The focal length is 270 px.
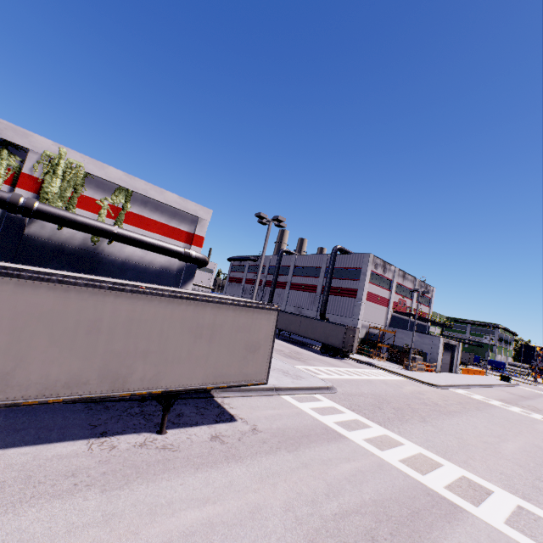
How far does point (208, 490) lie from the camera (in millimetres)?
5898

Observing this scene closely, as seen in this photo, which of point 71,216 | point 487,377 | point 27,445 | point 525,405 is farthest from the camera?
point 487,377

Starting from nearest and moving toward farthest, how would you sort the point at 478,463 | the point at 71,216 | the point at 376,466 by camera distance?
the point at 376,466 < the point at 478,463 < the point at 71,216

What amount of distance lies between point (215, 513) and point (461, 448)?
11.8m

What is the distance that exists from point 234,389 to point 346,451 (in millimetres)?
5328

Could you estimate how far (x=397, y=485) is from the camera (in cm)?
775

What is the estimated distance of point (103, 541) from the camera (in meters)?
4.29

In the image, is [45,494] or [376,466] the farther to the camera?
[376,466]

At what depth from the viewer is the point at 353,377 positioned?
22.2 meters

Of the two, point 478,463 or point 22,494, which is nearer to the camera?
point 22,494

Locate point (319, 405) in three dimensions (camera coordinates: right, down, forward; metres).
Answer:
(2.36, 6.58, 13.37)

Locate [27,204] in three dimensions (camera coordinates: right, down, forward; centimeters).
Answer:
(-1369, -378, 1523)

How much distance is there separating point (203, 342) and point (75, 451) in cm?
371

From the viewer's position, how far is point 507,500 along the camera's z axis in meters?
8.30

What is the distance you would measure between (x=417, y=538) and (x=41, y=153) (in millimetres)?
23988

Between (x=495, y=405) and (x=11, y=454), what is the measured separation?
31.8 meters

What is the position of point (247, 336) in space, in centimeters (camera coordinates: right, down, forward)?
(-82, 219, 916)

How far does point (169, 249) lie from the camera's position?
20.2 m

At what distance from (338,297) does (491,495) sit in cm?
3530

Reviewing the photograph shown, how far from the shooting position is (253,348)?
30.6 feet

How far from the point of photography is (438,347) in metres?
37.8

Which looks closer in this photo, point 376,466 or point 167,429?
point 167,429

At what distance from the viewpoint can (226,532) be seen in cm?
495
